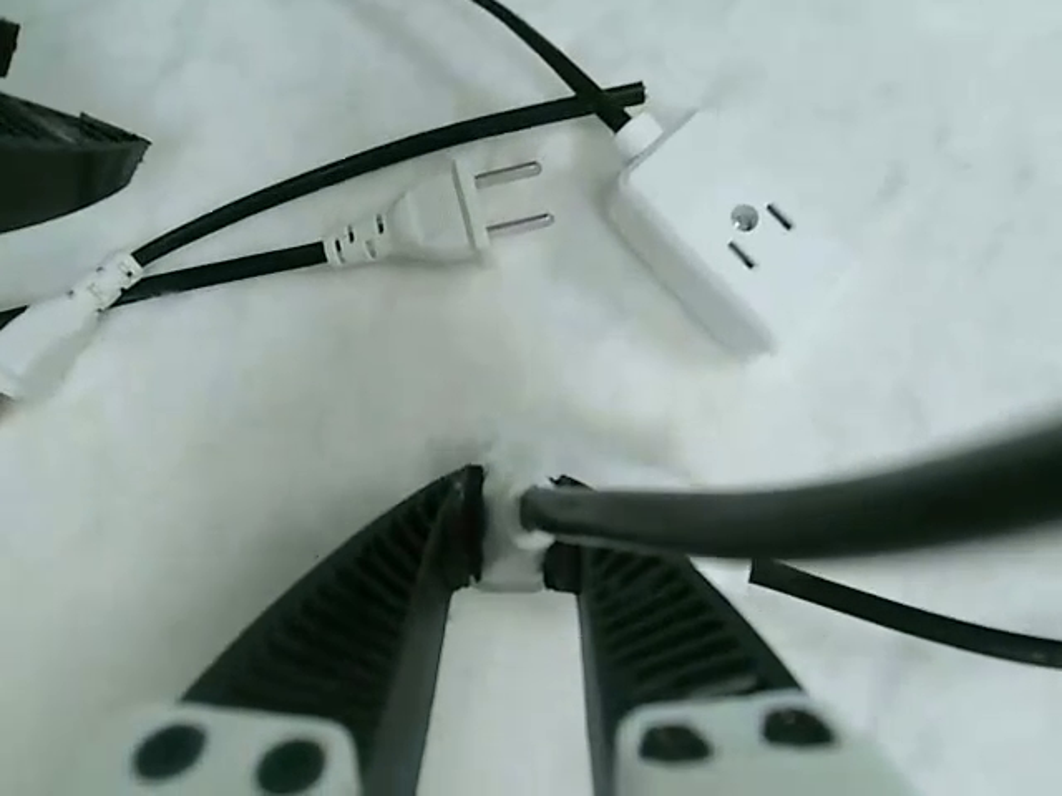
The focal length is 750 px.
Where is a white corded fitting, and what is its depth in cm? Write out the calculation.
Pixel: (437, 223)
Endpoints: (420, 181), (456, 261)
Apparent span = √((456 − 420)² + (261 − 181)²) = 88 px
Real span ≈ 2.1 cm
Distance = focal length × real span ÷ apparent span = 750 × 2.1 ÷ 88 = 17.9 cm
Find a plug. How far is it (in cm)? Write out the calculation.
Pixel: (727, 236)
Endpoints: (628, 125), (807, 321)
Apparent span = √((807 − 628)² + (321 − 125)²) = 265 px
Real span ≈ 6.0 cm
Distance = focal length × real span ÷ apparent span = 750 × 6.0 ÷ 265 = 17.0 cm
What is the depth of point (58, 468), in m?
0.17
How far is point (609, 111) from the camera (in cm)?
17.9
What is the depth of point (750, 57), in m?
0.19
